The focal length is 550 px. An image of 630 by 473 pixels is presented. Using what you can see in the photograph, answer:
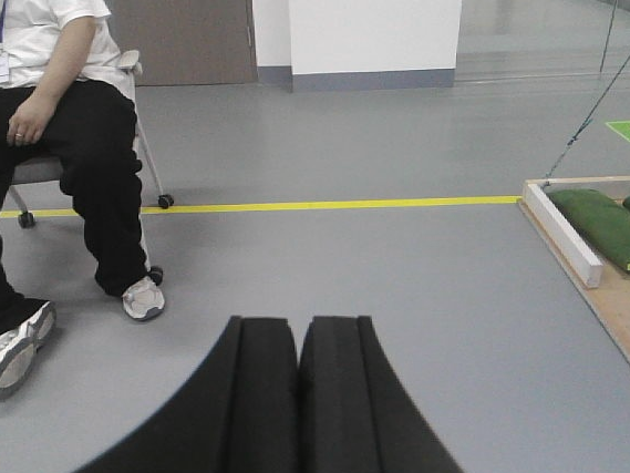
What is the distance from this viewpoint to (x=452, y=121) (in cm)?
274.1

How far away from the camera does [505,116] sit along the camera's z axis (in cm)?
276.2

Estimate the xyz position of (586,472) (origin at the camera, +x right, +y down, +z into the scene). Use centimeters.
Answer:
(51.3, 44.6, 108.3)

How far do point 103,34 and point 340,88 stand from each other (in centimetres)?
190.4

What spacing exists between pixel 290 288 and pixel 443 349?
0.46m

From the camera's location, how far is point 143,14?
3252 millimetres

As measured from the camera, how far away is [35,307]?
140.1cm

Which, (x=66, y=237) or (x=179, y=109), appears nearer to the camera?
(x=66, y=237)

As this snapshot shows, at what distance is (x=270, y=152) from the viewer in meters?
2.48

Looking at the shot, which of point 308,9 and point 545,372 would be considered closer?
point 545,372

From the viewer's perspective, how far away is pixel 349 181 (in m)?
2.20

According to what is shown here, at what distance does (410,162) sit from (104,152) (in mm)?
1403

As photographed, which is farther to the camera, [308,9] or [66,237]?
[308,9]

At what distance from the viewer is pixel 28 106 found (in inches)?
50.06

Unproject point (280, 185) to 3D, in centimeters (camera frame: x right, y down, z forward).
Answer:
(-13.5, -20.3, 218.9)

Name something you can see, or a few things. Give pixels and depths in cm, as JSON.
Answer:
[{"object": "wheeled chair", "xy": [39, 171], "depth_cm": 141.3}]

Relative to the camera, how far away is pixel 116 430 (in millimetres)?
1199

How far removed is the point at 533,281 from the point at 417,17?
196.8cm
